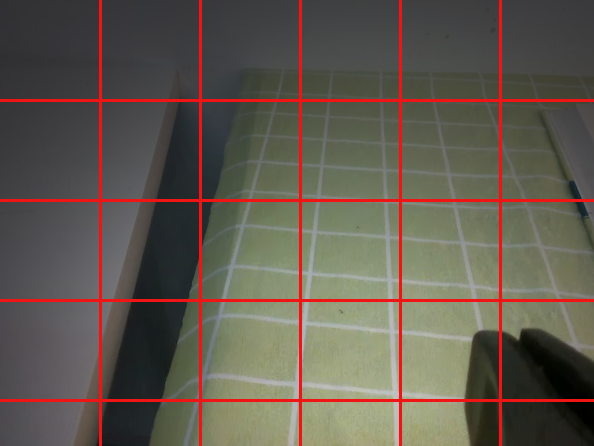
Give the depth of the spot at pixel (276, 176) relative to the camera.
17.5 inches

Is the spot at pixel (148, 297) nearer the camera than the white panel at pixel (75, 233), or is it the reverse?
the white panel at pixel (75, 233)

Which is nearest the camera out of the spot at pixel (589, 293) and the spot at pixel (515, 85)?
the spot at pixel (589, 293)

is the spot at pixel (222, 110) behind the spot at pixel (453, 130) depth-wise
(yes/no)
yes

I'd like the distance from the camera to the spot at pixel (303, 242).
15.0 inches

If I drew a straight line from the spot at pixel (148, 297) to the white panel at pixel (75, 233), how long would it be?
14.1 inches

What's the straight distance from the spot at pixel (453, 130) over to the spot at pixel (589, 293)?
8.1 inches

